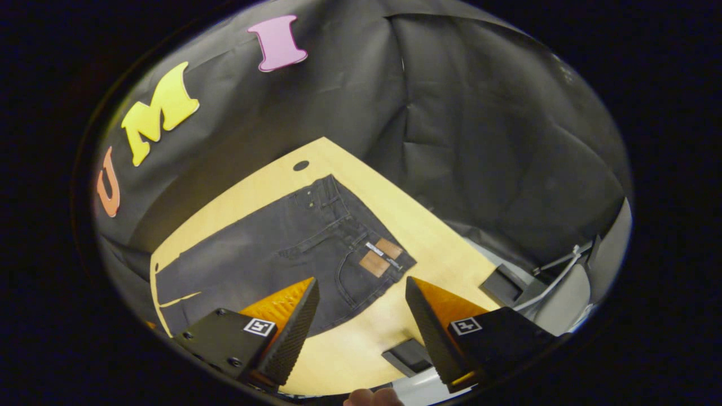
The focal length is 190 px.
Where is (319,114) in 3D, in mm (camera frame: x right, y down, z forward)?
(-157, -391, 575)

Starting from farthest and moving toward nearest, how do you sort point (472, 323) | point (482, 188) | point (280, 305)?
point (482, 188) > point (280, 305) > point (472, 323)

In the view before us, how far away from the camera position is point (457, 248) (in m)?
0.255

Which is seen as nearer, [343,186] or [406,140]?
[343,186]

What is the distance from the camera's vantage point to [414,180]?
0.963m

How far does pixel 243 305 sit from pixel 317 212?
0.256 meters

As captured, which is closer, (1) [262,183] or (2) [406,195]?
(2) [406,195]

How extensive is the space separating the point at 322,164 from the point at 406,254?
0.382 metres

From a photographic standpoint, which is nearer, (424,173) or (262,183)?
(262,183)

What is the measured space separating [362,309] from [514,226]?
92.9 cm

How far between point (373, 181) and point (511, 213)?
0.759 metres

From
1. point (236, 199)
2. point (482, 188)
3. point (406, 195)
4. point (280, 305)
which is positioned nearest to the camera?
point (280, 305)

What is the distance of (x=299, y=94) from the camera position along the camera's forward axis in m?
0.491

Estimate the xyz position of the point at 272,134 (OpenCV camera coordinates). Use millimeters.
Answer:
(-311, -288, 529)

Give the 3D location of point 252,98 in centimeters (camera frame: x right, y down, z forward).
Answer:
(-35.8, -40.6, 40.9)

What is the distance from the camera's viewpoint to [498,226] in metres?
0.780

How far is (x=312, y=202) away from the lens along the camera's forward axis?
38.6cm

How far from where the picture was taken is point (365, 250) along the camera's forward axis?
0.277 metres

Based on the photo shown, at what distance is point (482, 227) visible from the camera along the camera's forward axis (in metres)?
0.870

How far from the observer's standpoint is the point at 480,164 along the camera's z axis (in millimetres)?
644

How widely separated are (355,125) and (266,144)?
0.361 metres

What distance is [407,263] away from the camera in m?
0.249

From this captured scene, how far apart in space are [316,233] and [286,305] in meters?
0.237
